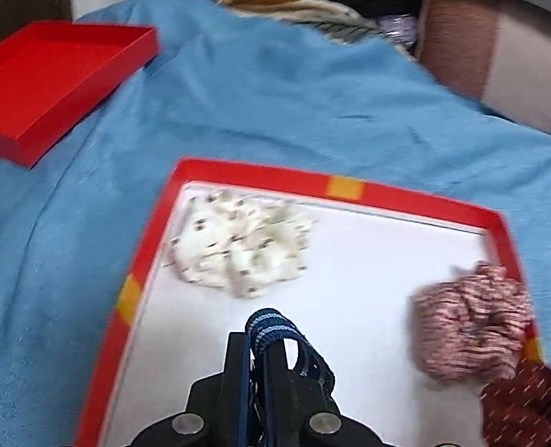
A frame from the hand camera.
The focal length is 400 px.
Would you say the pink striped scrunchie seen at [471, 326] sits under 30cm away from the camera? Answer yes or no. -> yes
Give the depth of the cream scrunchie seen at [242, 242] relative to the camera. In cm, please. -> 23.0cm
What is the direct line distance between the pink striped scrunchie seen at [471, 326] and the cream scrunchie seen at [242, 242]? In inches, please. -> 5.8in
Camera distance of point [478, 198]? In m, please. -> 0.349m
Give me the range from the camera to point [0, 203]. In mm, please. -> 278mm
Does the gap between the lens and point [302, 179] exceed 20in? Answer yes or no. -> no
